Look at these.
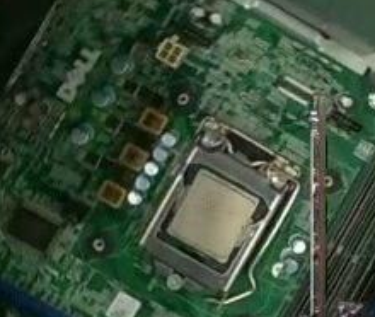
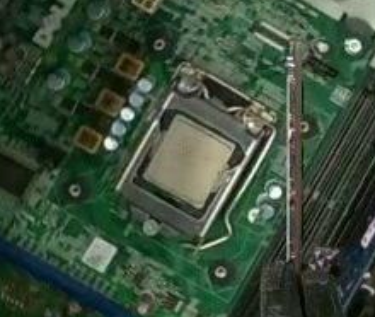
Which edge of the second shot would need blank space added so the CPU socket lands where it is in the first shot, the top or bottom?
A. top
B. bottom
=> A
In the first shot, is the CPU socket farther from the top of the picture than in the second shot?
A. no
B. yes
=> B
